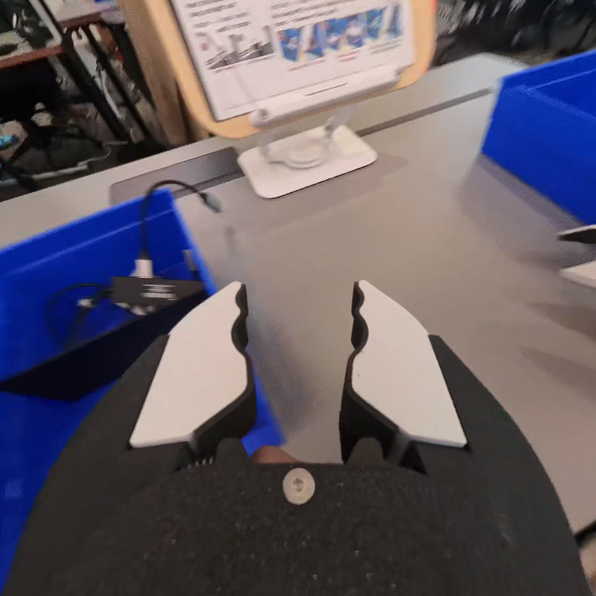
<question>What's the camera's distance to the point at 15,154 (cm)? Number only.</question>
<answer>212</answer>
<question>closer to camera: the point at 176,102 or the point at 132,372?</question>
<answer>point at 132,372</answer>
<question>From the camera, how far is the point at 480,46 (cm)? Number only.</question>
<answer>247</answer>
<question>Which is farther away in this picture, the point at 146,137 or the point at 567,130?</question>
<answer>point at 146,137</answer>
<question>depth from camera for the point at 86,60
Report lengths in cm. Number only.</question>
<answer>198</answer>
